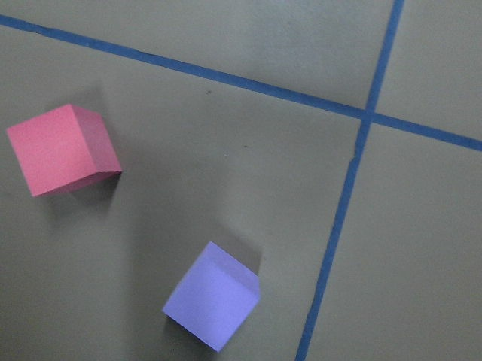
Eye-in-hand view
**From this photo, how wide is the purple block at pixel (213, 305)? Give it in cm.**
6.2 centimetres

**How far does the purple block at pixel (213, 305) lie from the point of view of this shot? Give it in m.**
0.289 metres

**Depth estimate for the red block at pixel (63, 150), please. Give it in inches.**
11.5 inches

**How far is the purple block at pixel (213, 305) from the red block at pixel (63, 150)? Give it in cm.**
18.1 centimetres

